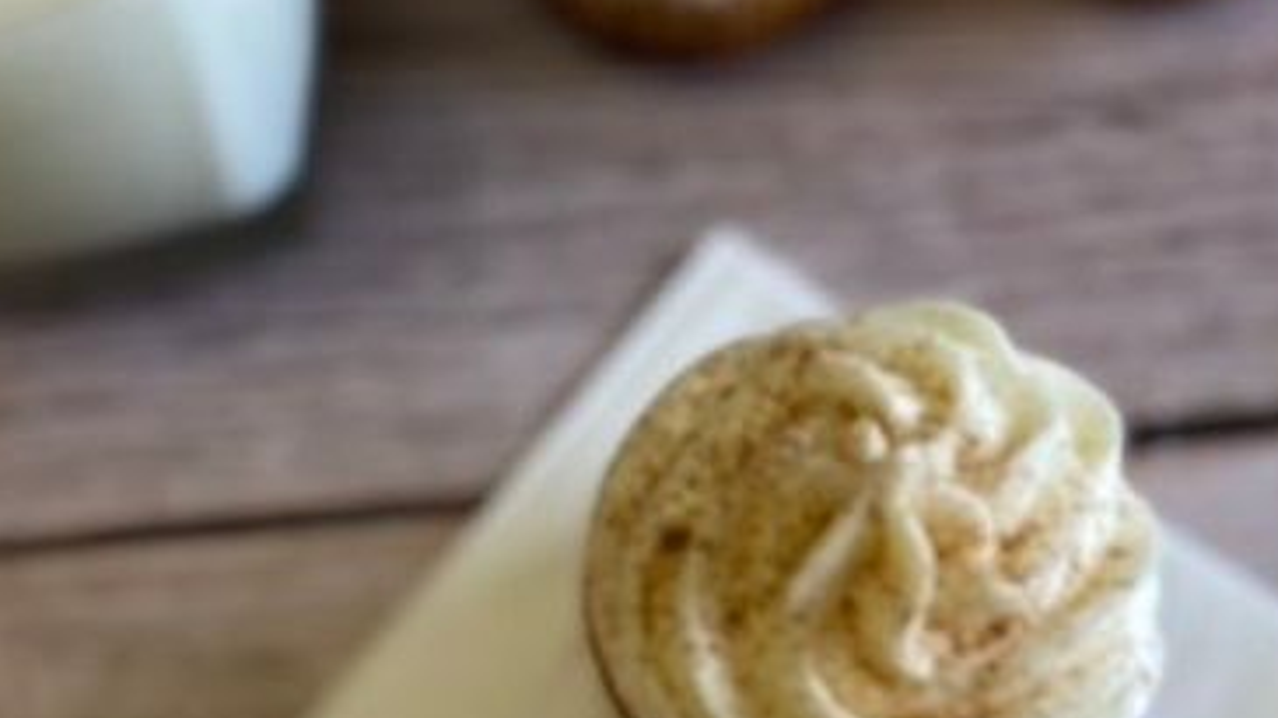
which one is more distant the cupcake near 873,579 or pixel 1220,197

pixel 1220,197

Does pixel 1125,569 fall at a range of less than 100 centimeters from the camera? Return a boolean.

true

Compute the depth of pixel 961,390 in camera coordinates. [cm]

47.1

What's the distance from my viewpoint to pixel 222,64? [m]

0.535

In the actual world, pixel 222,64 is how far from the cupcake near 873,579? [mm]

124

